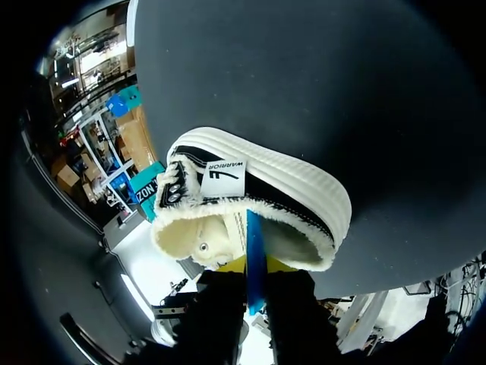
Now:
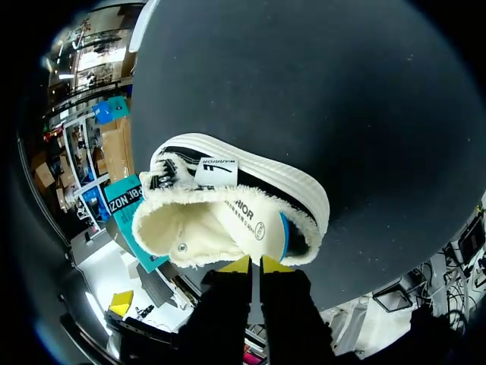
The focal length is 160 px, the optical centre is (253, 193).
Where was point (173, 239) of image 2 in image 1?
[194, 240]
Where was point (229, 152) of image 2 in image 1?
[239, 150]
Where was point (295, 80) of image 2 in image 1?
[301, 63]
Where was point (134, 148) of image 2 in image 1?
[153, 138]
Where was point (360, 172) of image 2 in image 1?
[383, 179]
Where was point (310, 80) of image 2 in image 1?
[320, 62]
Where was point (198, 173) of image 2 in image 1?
[204, 182]
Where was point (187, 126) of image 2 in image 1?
[197, 120]
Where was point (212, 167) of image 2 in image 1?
[218, 174]
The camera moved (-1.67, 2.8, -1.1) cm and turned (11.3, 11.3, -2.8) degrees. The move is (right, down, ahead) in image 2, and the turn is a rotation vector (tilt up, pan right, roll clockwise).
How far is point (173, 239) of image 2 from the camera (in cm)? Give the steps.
In image 1: (194, 240)
Lens distortion: too large to triangulate
Depth ≈ 14.8 cm
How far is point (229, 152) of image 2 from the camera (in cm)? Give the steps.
In image 1: (239, 150)
Lens distortion: small
With the camera's turn undone = (239, 150) rotated by (-11.3, -11.3, 2.8) degrees = (209, 180)
Disparity in y = 180 − 152 = 28 px
Pixels from centre = 180 − 193 = -13 px
Depth = (focal length × move down − pixels from centre × move ahead) ÷ disparity = (160 × 2.8 − (-13) × (-1.1)) ÷ 28 = (448 − 14.3) ÷ 28 = 433.7 ÷ 28 = 15.5 cm
